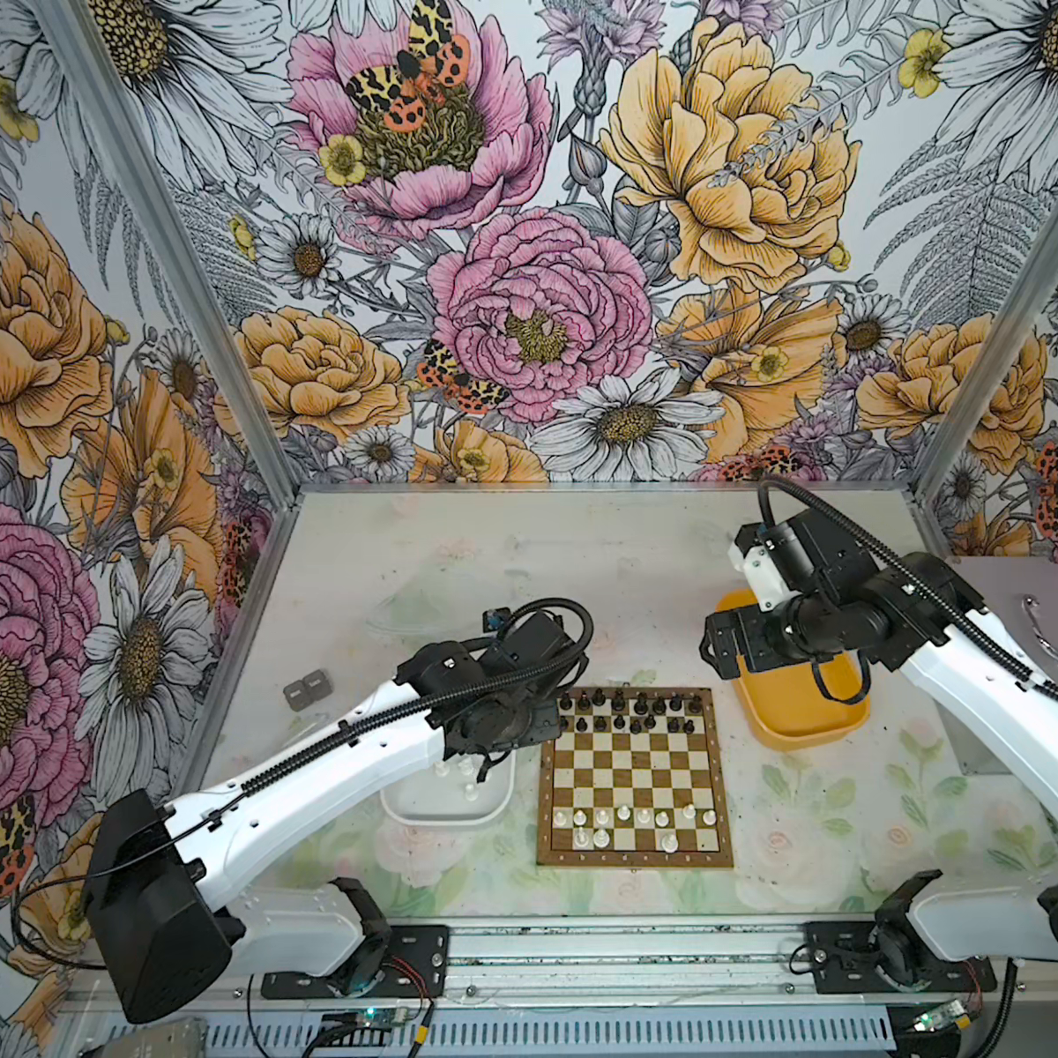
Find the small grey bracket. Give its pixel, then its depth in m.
(316, 685), 0.962 m
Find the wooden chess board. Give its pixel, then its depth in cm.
(632, 777), 87.8 cm
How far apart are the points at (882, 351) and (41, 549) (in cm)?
116.4
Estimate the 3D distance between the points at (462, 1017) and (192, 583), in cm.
68.7
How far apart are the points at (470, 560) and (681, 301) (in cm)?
53.5
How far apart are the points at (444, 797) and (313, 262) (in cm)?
76.6
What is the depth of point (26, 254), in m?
0.693
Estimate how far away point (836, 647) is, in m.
0.584
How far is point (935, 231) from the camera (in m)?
0.936
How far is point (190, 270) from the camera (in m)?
0.941
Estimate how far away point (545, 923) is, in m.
0.787
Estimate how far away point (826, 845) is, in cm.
83.8
